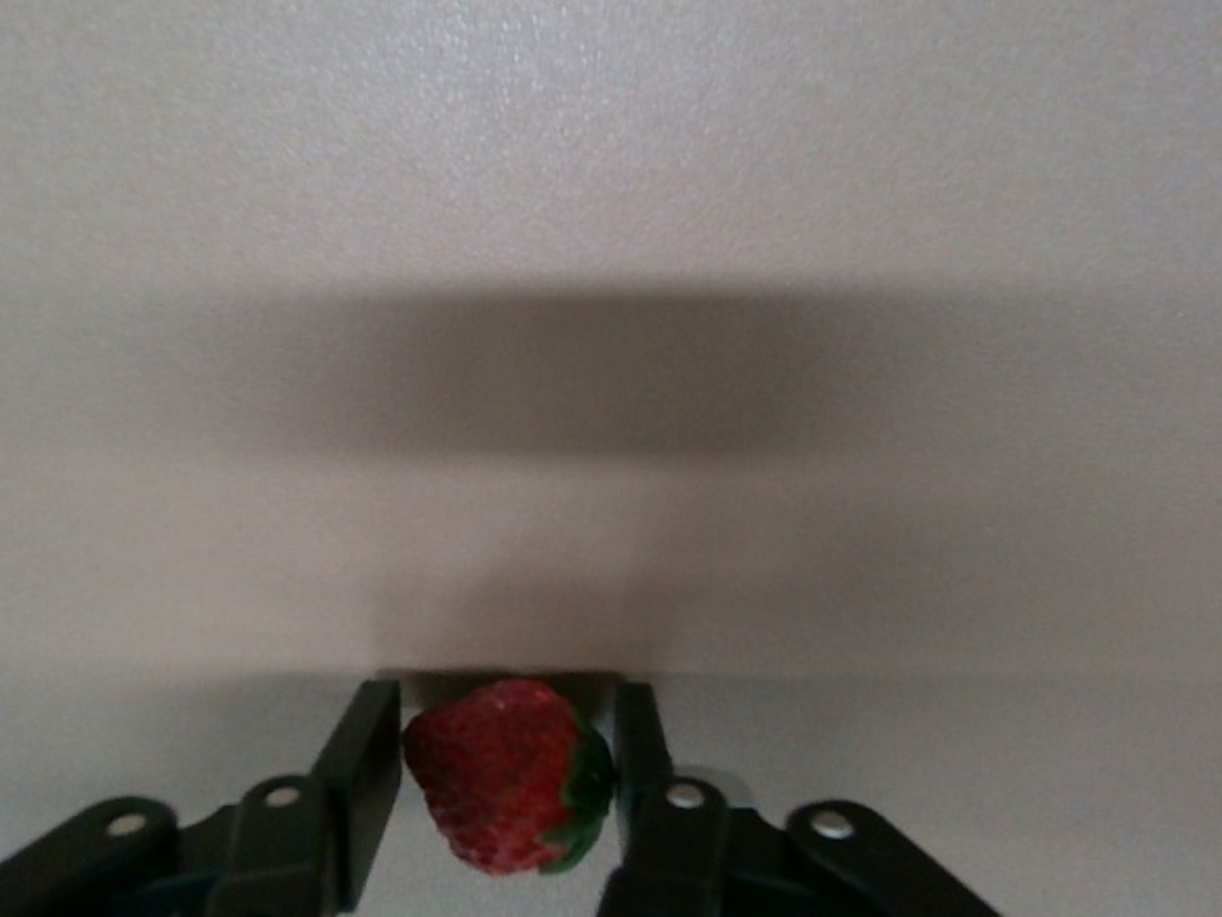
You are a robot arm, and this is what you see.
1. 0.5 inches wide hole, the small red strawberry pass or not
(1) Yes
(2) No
2
